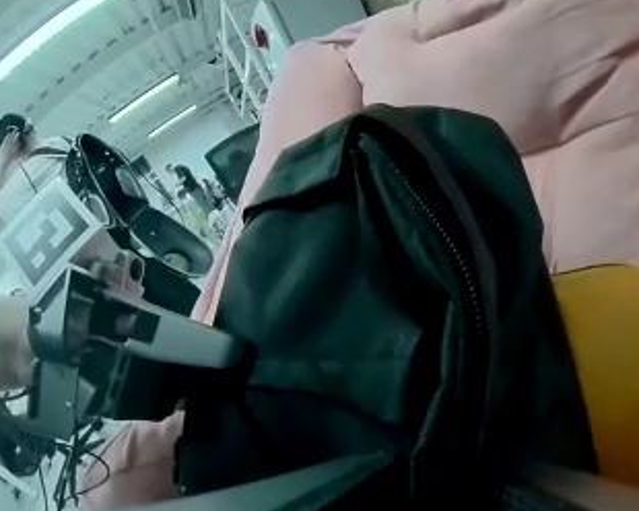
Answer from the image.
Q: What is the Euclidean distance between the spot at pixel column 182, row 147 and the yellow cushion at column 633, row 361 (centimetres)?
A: 526.3 cm
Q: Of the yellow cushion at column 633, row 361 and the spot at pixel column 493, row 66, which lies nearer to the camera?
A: the yellow cushion at column 633, row 361
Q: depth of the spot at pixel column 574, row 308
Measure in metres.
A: 0.145 m
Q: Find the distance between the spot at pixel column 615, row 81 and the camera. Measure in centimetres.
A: 16.5 cm
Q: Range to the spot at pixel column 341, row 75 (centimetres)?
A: 41.1 cm
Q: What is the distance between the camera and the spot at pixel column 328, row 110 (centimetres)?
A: 41.2 cm
